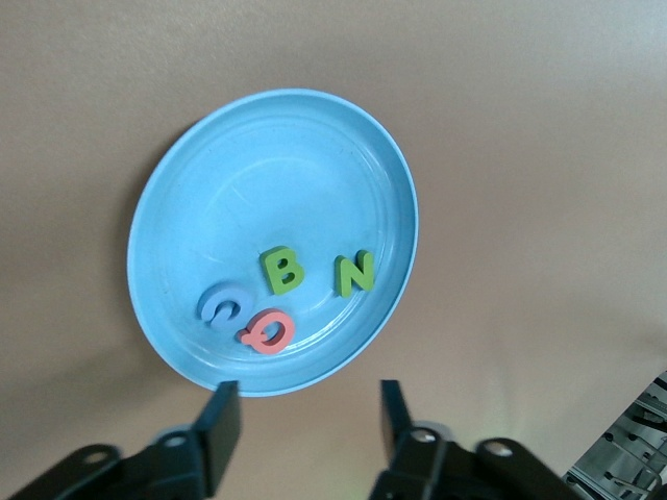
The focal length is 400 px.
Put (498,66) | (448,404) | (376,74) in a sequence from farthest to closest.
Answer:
(448,404) > (498,66) > (376,74)

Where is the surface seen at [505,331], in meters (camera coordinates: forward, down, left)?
(0.450, 0.090, -0.190)

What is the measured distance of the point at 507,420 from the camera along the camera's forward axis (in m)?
0.51

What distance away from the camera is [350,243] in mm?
299

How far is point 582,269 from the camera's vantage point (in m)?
0.50

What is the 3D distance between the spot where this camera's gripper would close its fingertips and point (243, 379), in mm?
117

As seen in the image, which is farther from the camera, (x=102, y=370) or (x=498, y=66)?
(x=498, y=66)

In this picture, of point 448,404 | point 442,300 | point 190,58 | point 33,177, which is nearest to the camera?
point 33,177

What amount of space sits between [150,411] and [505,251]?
0.34 meters

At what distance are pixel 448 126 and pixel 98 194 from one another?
0.831ft

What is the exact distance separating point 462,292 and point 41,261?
1.090 ft

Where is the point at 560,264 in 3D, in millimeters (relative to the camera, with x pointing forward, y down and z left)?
(472, 15, -264)

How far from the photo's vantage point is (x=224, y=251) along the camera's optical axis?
9.83 inches

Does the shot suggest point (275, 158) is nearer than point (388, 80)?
Yes

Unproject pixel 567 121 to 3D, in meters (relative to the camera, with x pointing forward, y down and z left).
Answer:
(0.403, -0.131, -0.233)

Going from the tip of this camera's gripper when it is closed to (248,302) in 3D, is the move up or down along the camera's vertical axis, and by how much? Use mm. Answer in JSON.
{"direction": "up", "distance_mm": 27}

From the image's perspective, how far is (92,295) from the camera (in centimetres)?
22.2

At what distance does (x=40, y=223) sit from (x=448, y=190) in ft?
0.94

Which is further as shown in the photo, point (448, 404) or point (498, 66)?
point (448, 404)

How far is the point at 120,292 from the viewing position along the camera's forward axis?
22.9 cm

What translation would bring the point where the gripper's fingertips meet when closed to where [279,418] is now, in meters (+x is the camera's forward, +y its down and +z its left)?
(0.152, 0.071, 0.033)

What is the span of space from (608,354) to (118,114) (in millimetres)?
718

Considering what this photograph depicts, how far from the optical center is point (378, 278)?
12.35 inches

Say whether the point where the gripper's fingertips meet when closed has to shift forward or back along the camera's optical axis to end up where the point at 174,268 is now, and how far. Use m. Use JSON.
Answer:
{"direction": "forward", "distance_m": 0.070}

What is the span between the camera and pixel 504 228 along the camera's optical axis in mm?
397

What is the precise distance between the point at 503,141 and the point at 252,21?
0.24 meters

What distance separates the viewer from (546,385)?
0.54 metres
